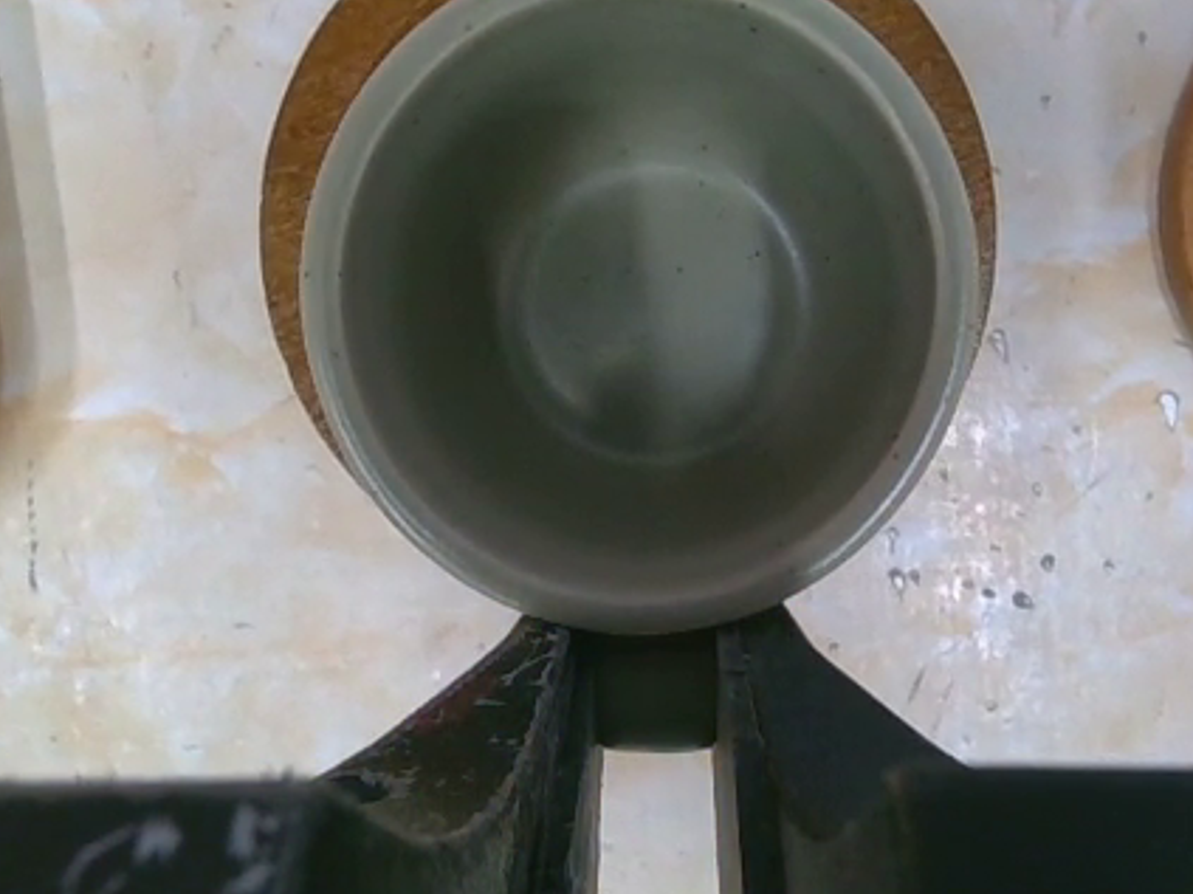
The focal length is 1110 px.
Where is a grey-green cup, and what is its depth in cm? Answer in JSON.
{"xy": [638, 303], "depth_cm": 14.3}
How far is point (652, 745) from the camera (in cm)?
12.1
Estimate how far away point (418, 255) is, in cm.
12.2
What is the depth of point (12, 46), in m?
0.171
